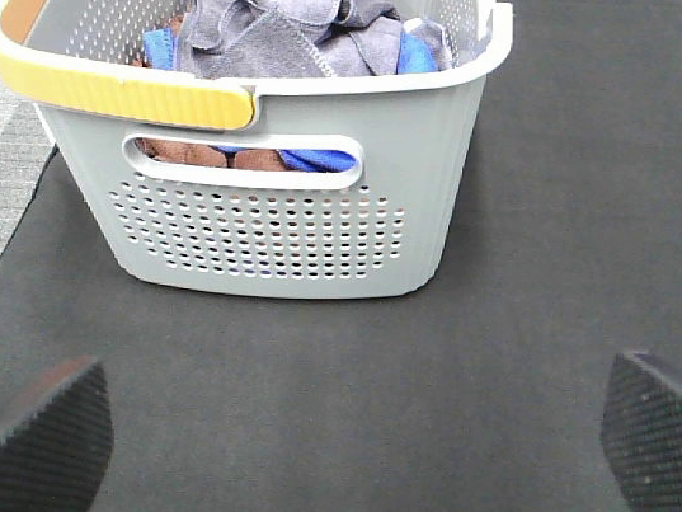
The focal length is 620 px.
Point (216, 311) is less than 9 inches from camera, true?
Answer: No.
Give me the difference in range between point (412, 316) and point (461, 464), the first being farther. Use inches.
Answer: 2.4 inches.
Roughly how far is point (461, 464) from point (5, 145) in the actual scene (inches)?
Answer: 56.8 inches.
Please report the distance between the lens and point (135, 306). Use inches.
Answer: 16.9 inches.
For this photo, is point (62, 353) or point (5, 145) closer to the camera?
Answer: Point (62, 353).
the depth at point (112, 174) (inches)?
Answer: 13.4 inches.
